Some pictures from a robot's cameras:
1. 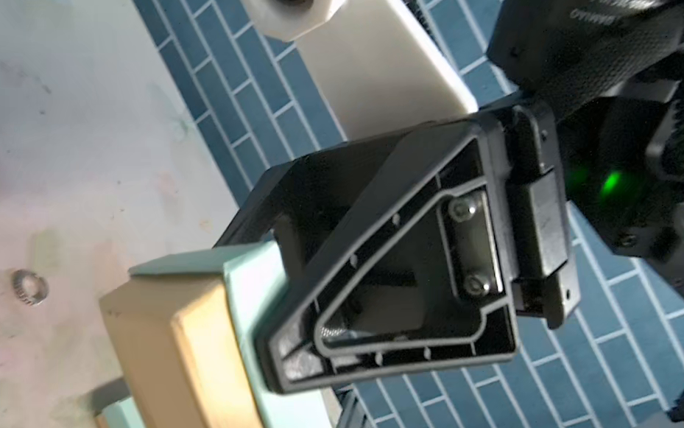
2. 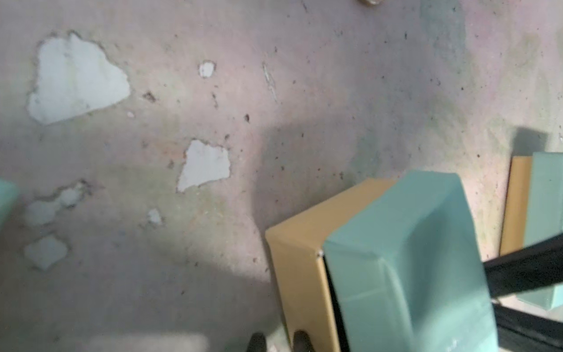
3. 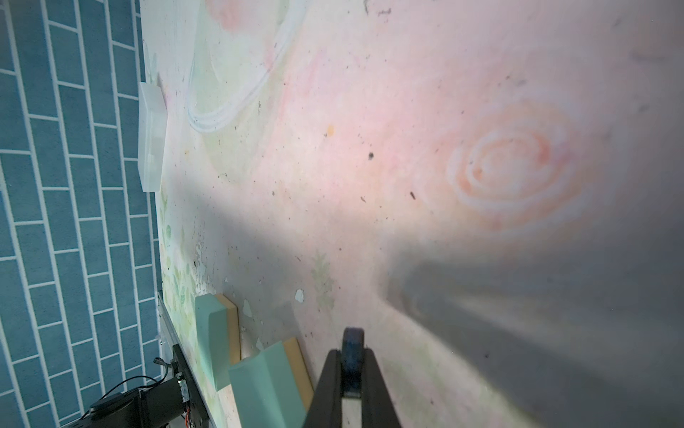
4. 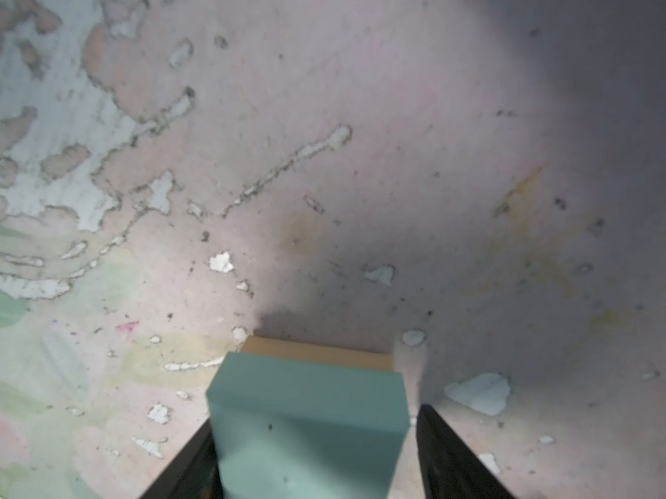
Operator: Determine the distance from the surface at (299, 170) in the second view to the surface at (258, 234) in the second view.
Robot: 0.9 inches
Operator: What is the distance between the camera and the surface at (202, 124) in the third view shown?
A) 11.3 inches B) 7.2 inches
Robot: A)
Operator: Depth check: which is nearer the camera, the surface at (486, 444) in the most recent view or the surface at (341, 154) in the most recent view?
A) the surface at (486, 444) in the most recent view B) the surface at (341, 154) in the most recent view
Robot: B)
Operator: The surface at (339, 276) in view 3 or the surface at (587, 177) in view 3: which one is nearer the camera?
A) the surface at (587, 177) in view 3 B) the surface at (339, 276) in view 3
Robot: A)
